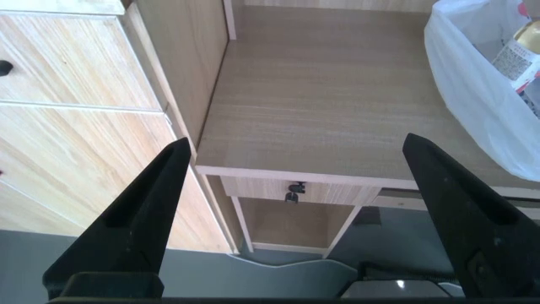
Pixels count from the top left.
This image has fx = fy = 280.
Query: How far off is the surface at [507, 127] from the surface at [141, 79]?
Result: 472 mm
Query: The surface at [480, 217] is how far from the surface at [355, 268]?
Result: 1026 mm
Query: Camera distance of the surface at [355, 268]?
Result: 1002 mm
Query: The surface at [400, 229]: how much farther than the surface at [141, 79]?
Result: 773 mm
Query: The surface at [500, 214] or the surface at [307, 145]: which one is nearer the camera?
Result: The surface at [500, 214]
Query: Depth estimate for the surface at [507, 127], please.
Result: 376 mm
